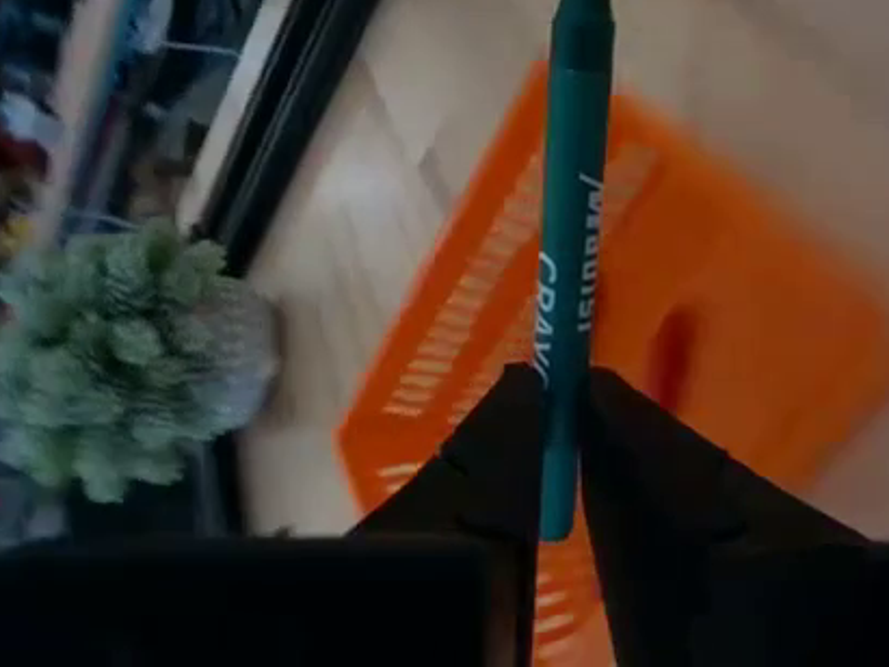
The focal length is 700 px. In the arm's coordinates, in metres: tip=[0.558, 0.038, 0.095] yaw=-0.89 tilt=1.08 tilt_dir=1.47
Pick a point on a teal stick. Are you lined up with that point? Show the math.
Teal stick: at (582, 27)
Going straight down, the gripper lands at: (858, 440)
Error right in the image ≈ 0.032 m, ignoring height (the point only appears left of the landing spot because of the viewpoint)
Error up in the image ≈ 0.037 m
Image right, in the arm's axes = (cos(yaw), sin(yaw)) = (cos(-0.89), sin(-0.89)) = (0.629, -0.777)
Image up, in the arm's axes = (-sin(yaw), cos(yaw)) = (0.777, 0.629)
Move = error right × image right + error up × image up = 0.032 × (0.629, -0.777) + 0.037 × (0.777, 0.629) = (0.049, -0.002) m
Target = tip + move = (0.558, 0.038) + (0.049, -0.002) = (0.607, 0.036) m
Length of the move = √(0.049² + (-0.002)²) = 0.049 m
Lined up (within 0.02 m)? 0.049 ≥ 0.02, so no
